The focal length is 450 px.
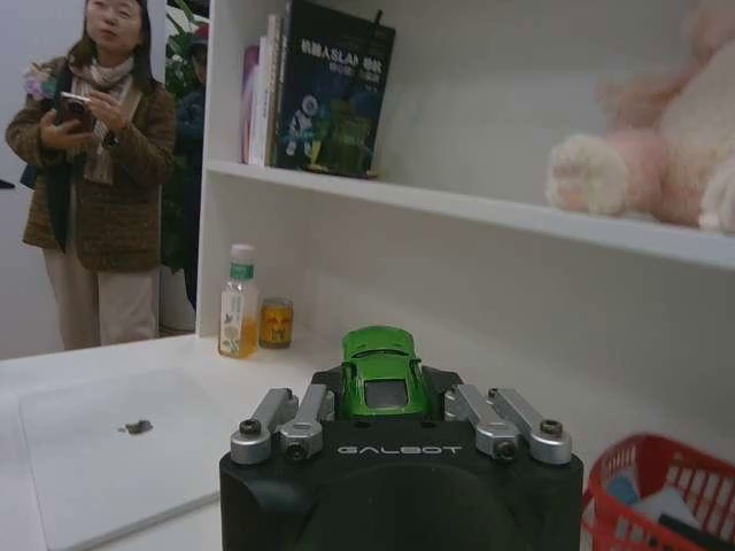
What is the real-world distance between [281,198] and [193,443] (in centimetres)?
53.7

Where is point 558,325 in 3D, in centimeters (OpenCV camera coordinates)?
(25.5, 6.1, 58.4)

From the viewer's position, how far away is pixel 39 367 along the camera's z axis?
707mm

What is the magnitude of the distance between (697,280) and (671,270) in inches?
1.02

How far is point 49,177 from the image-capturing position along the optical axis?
4.008ft

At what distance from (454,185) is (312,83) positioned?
0.930 ft

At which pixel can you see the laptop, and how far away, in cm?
(103, 459), 50.0 cm

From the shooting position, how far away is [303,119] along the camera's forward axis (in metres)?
0.74

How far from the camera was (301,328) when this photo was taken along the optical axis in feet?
3.29

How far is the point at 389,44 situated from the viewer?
0.77 metres

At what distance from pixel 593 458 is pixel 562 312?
18.5 cm

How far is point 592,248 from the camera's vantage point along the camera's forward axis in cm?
54.6

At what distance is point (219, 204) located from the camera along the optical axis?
2.794 feet

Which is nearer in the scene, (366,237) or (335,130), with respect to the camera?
(335,130)

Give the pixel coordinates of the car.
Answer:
(383, 370)

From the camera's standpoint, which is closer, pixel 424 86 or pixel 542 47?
pixel 542 47

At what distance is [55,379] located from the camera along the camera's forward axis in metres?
0.68

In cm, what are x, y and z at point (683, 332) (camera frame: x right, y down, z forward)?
(34.7, 5.8, 48.2)

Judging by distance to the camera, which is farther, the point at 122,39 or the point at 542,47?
the point at 122,39
